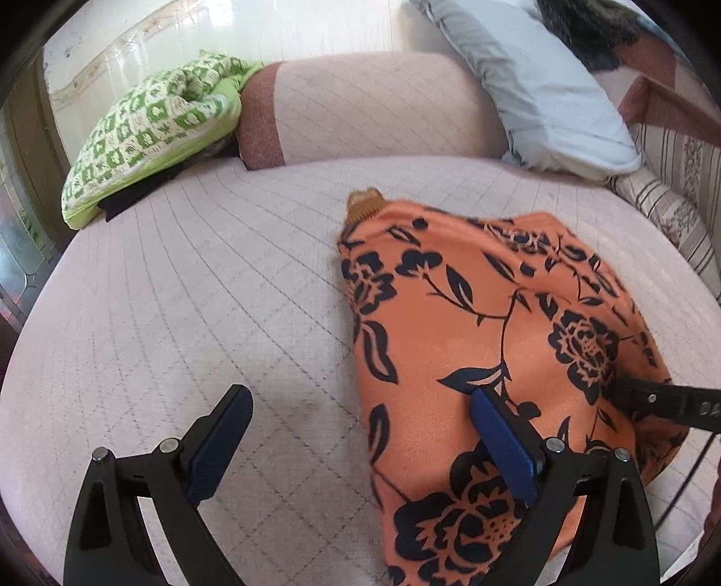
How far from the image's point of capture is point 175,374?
6.38 inches

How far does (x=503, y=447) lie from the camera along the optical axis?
0.253 ft

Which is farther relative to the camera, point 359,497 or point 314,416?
point 314,416

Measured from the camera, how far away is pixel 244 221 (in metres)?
0.273

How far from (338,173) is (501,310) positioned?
298 mm

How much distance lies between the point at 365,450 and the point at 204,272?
0.202 metres

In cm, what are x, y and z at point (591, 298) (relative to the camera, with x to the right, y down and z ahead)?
(18.0, -0.9, 15.9)

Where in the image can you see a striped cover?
[667, 199]

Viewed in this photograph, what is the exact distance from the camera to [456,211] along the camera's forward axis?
11.39 inches

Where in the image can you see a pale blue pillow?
[541, 86]

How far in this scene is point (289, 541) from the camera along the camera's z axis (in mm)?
104

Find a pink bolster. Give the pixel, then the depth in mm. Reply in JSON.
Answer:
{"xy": [361, 108], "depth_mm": 387}

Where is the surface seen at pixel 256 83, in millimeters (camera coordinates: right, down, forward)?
(-189, -417, 356)

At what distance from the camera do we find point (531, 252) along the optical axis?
194 mm

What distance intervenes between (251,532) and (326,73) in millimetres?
588

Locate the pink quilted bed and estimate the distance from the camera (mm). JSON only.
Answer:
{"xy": [180, 293], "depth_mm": 208}

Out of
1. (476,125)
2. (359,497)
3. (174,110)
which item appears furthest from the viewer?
(476,125)

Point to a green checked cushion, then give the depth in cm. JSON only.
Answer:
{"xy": [153, 131], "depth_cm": 28.6}

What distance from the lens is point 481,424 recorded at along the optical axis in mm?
96

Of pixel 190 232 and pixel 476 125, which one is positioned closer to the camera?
pixel 190 232

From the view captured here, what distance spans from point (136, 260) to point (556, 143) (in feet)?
1.949

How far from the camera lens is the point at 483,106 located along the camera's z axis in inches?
14.72

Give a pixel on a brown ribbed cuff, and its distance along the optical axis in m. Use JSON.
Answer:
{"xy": [366, 205], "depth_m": 0.212}
